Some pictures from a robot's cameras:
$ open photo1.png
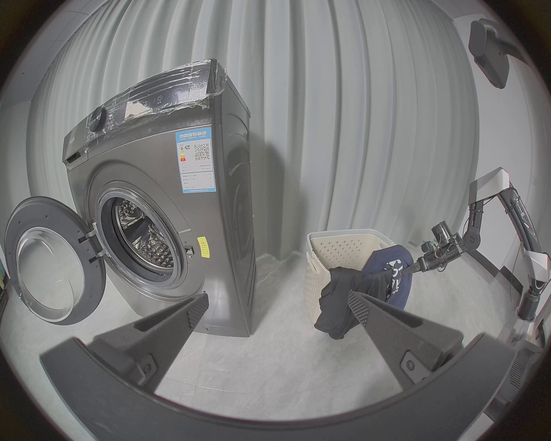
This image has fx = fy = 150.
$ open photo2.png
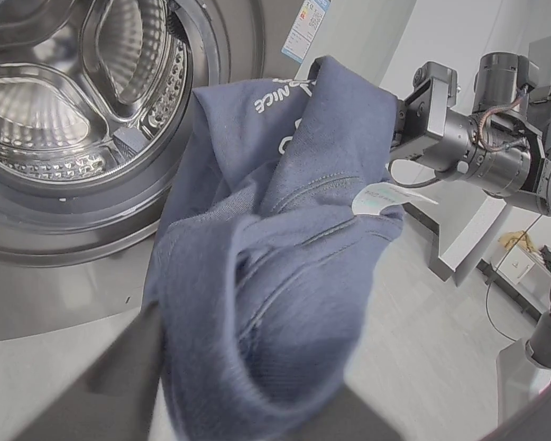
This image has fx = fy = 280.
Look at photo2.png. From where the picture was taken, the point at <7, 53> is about 249 millimeters away.
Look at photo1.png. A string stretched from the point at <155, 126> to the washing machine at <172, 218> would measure 185 millimeters.
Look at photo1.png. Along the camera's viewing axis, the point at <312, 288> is 545 millimeters out.
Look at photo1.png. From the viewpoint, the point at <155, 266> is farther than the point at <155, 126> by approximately 244 millimeters.
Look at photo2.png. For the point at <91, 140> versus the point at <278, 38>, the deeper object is the point at <91, 140>.
